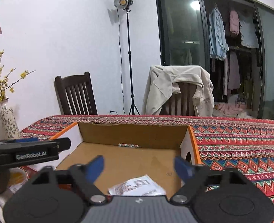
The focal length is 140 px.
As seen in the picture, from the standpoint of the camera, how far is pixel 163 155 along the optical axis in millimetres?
334

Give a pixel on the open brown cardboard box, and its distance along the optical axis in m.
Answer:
(132, 134), 0.372 m

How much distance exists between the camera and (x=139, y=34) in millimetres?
1652

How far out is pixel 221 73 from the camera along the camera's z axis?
2.662 m

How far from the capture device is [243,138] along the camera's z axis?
36.5cm

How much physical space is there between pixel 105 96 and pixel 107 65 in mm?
361

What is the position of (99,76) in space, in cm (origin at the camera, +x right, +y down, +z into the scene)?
(-37.9, -36.0, 134.4)

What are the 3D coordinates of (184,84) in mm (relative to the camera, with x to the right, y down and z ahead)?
(384, -227, 1074)

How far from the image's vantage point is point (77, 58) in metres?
1.014

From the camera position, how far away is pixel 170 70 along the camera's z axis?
3.515ft

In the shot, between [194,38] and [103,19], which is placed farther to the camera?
[194,38]

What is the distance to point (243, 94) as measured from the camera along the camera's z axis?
9.660 feet

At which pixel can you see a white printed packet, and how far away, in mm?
(137, 186), 215 mm

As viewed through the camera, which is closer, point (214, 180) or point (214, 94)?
point (214, 180)

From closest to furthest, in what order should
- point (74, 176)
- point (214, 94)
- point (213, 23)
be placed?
point (74, 176)
point (213, 23)
point (214, 94)

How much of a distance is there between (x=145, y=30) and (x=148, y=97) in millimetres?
1093

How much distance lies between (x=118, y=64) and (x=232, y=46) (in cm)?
246.4

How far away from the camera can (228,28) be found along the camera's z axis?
1.849 metres

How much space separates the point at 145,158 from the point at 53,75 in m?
0.815
